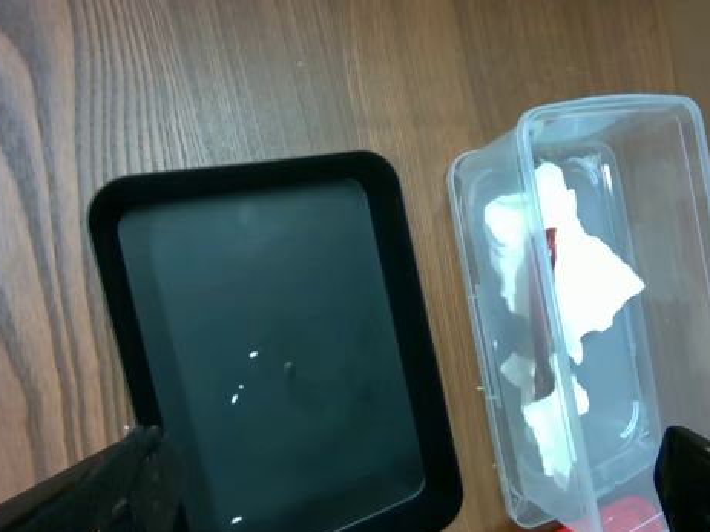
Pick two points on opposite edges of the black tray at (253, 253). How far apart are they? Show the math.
True size ~ 19.8 cm
Edges: (129, 390), (426, 329)
Size in the image = sqrt((426 - 129)**2 + (390 - 329)**2) = 303 px
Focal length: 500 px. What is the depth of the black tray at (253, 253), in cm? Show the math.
Distance from the camera = focal length * true size / size in the image = 500 * 19.8 / 303 = 32.7 cm
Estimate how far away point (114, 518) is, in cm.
7.7
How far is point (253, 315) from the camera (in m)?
0.34
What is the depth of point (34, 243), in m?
0.29
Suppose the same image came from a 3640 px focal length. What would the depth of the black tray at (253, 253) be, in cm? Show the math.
Distance from the camera = focal length * true size / size in the image = 3640 * 19.8 / 303 = 237.9 cm
